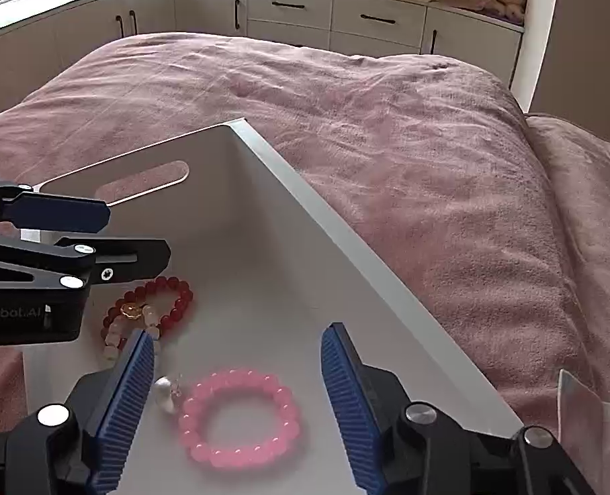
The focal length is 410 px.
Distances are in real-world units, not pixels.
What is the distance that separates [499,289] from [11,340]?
287mm

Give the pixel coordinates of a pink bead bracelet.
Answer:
(240,417)

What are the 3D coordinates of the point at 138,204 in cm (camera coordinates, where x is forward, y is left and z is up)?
(31.3, 13.4, 3.5)

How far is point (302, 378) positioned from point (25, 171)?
0.395 m

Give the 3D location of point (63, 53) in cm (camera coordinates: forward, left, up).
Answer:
(104.8, 75.4, 62.7)

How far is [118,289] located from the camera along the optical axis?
311mm

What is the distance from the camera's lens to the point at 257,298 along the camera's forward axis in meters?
0.314

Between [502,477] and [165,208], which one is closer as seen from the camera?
[502,477]

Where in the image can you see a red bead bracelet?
(150, 303)

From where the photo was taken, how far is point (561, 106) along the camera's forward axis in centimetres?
105.1

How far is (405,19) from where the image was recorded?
1327 millimetres

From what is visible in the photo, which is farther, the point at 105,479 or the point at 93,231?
the point at 93,231

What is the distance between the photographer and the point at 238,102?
0.535 meters

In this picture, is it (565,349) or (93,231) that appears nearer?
(93,231)

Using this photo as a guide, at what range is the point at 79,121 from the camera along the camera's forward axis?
0.482 m

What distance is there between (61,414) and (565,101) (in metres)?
1.381

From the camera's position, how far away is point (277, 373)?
0.876 ft

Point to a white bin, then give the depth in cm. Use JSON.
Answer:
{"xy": [375, 273], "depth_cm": 20.0}

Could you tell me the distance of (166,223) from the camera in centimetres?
33.6

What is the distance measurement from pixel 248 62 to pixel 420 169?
1.266 feet
